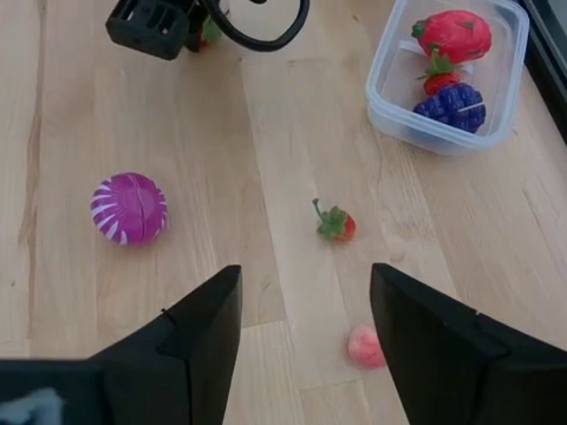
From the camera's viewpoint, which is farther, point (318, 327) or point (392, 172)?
point (392, 172)

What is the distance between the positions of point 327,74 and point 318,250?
18.2 cm

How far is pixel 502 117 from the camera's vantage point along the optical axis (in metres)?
0.319

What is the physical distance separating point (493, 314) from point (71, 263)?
335mm

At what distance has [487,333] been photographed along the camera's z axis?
0.066m

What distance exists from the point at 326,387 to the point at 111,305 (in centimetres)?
17.1

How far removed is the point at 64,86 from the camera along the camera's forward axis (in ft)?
1.147

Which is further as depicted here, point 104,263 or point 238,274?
point 104,263

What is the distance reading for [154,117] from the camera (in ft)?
1.136

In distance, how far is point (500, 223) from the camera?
1.109 ft

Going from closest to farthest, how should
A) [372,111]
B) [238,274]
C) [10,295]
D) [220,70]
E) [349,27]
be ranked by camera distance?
[238,274], [10,295], [372,111], [220,70], [349,27]

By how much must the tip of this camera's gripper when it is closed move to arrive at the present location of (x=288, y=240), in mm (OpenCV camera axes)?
(-2, 3, 205)

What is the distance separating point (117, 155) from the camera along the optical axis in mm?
329

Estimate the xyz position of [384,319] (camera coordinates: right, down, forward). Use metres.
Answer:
(0.025, 0.026, 0.095)

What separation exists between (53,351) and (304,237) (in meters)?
0.205

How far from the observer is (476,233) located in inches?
13.10

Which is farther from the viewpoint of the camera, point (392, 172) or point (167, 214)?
point (392, 172)

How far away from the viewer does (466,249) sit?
0.326 m

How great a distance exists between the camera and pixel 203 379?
0.067 meters

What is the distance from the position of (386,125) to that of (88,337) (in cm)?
30.0

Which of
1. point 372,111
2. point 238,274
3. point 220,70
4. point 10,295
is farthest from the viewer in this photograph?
point 220,70

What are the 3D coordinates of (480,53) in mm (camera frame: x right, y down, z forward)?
(186, -151, 368)

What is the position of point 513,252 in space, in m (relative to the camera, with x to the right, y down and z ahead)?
(0.195, 0.034, 0.329)

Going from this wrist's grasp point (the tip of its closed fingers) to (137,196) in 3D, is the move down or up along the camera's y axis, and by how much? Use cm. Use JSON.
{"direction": "up", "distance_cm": 3.1}

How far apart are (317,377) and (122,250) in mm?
178

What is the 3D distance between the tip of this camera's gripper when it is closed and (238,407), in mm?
199

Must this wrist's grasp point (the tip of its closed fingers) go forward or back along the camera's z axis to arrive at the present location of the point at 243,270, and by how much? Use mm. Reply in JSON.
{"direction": "forward", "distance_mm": 192}
